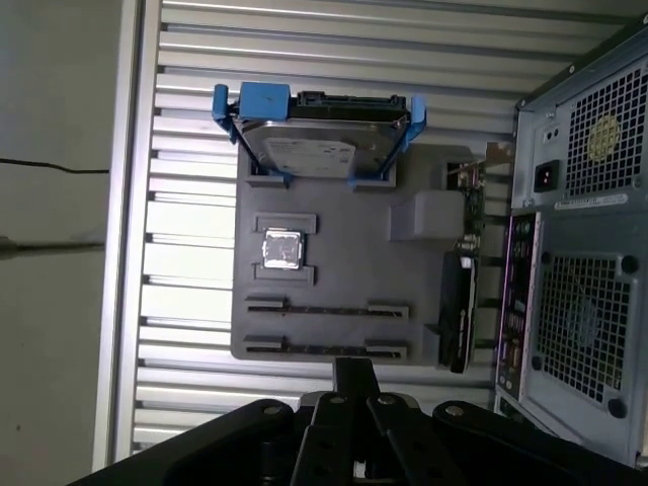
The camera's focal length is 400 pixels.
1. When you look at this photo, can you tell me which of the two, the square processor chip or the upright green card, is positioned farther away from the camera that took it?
the square processor chip
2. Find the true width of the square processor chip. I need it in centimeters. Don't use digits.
three centimetres
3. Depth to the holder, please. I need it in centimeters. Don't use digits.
thirty-seven centimetres
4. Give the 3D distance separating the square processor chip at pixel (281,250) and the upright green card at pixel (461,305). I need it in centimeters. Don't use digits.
sixteen centimetres
